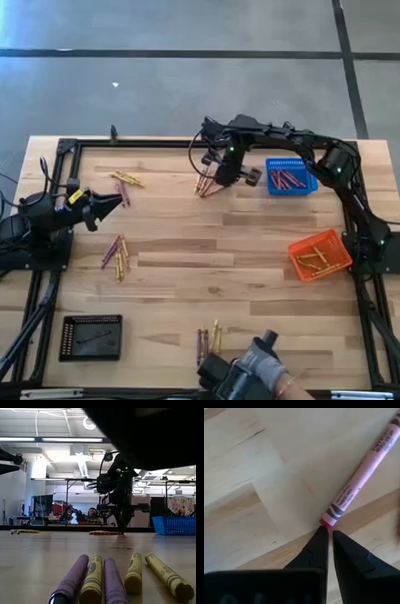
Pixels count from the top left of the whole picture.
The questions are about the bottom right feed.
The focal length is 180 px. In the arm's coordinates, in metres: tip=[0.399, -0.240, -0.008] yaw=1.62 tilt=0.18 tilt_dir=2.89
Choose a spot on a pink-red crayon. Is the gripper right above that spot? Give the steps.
Pink-red crayon: at (366, 470)
Going straight down, the gripper lands at: (334, 535)
Offset right in the image ~ 0.017 m
Offset up in the image ~ 0.039 m
Image right, in the arm's axes = (cos(yaw), sin(yaw)) = (cos(1.62), sin(1.62)) = (-0.049, 0.999)
Image up, in the arm's axes = (-sin(yaw), cos(yaw)) = (-0.999, -0.049)
Move = offset right * image right + offset up * image up = 0.017 * (-0.049, 0.999) + 0.039 * (-0.999, -0.049) = (-0.040, 0.015) m
New position = tip + move = (0.399, -0.240) + (-0.040, 0.015) = (0.359, -0.225) m
Length of the move = sqrt((-0.040)**2 + 0.015**2) = 0.043 m
Lined up (within 0.02 m)? 0.043 >= 0.02, so no
